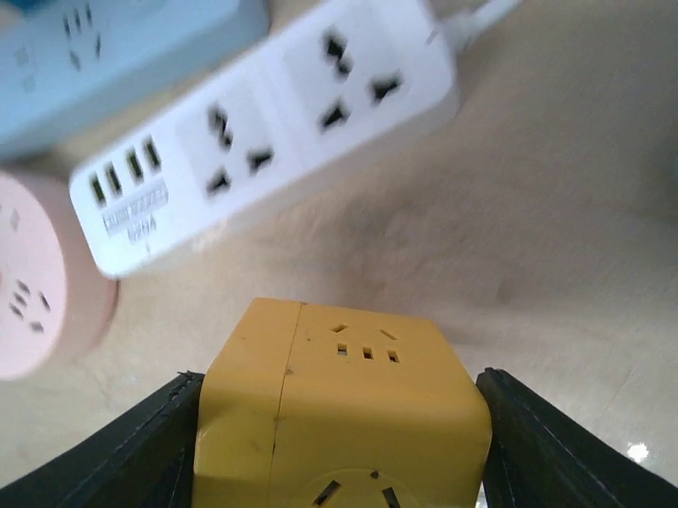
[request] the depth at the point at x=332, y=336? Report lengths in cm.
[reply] 10.5 cm
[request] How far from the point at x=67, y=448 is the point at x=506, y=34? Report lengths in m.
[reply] 0.295 m
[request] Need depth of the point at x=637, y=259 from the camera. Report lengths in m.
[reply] 0.140 m
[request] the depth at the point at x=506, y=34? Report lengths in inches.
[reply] 5.8 in
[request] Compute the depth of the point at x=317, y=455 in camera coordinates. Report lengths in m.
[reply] 0.077 m
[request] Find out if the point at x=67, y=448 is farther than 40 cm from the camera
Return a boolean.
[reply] False
